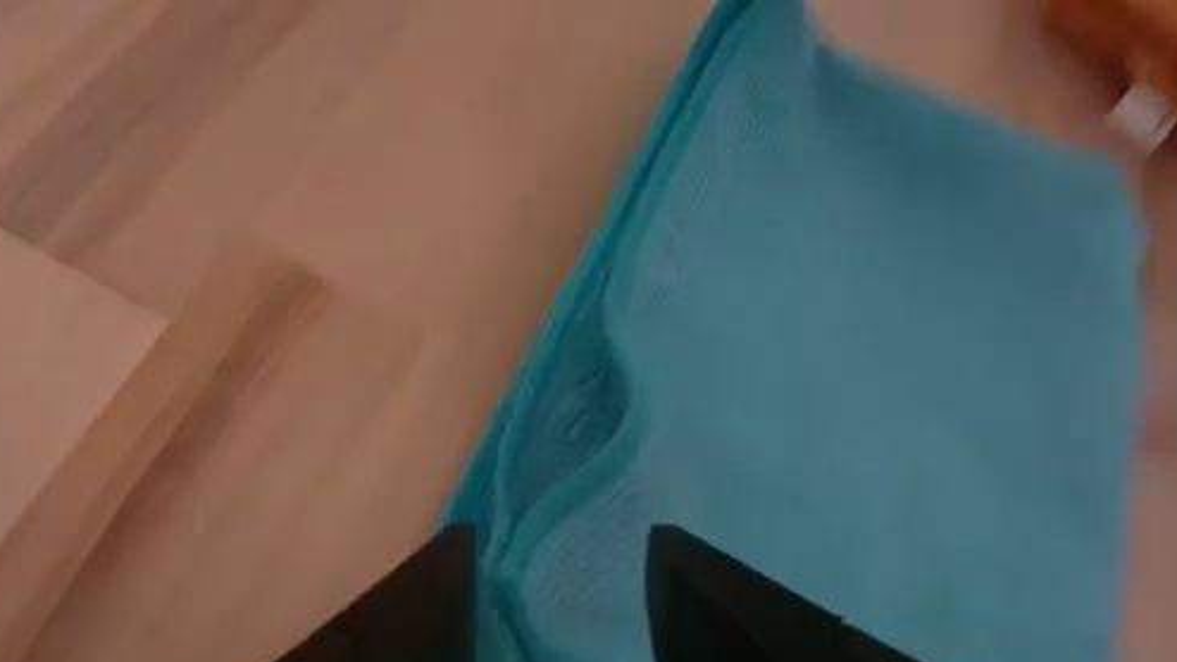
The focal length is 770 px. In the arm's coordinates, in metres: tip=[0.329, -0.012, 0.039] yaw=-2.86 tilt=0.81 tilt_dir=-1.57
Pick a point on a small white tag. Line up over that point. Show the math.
Small white tag: pixel (1147, 117)
Spot straight below the gripper: (514, 613)
Offset right in the image ≈ 0.231 m
Offset up in the image ≈ 0.183 m
Image right, in the arm's axes = (cos(yaw), sin(yaw)) = (cos(-2.86), sin(-2.86)) = (-0.961, -0.278)
Image up, in the arm's axes = (-sin(yaw), cos(yaw)) = (0.278, -0.961)
Move = offset right × image right + offset up × image up = 0.231 × (-0.961, -0.278) + 0.183 × (0.278, -0.961) = (-0.171, -0.240) m
New position = tip + move = (0.329, -0.012) + (-0.171, -0.240) = (0.158, -0.252) m
Distance to move = √((-0.171)² + (-0.240)²) = 0.295 m
Lined up before the move (within 0.02 m)? 0.295 ≥ 0.02, so no
